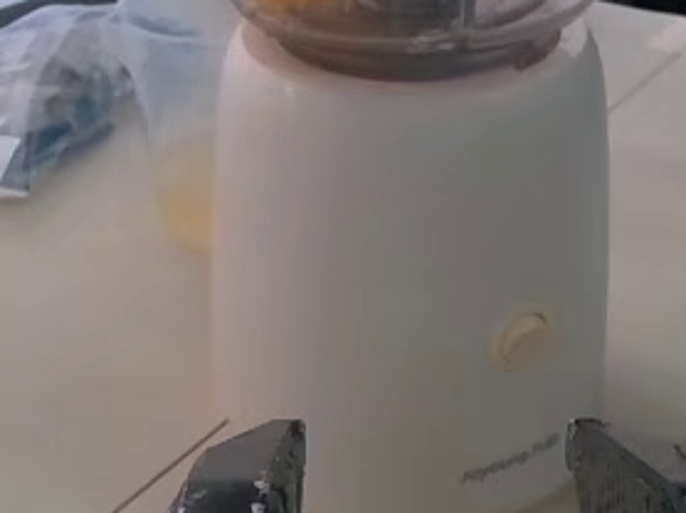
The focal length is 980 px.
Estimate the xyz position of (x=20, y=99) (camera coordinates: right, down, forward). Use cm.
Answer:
(-18.3, -8.8, 56.7)

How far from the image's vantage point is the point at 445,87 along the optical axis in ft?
0.837

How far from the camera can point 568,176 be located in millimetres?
275

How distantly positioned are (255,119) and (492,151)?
0.065m

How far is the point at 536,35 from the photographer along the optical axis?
0.258 m

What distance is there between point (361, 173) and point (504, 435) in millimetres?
94

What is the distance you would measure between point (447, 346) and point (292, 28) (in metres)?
0.096

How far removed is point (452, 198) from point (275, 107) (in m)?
0.053

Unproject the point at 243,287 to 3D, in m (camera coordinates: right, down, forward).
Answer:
(-0.030, 0.010, 0.298)

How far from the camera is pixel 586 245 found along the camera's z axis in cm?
28.8

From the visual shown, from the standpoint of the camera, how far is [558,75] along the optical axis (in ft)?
0.873

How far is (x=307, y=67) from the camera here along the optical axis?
26.6 centimetres

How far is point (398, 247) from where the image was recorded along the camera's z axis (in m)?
0.263

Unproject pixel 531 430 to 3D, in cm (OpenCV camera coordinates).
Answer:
(5.8, 5.4, 29.6)

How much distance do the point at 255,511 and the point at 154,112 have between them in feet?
1.254

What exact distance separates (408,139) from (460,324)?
0.178 ft

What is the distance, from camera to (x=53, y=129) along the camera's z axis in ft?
1.800

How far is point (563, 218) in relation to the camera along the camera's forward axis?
27.8 centimetres
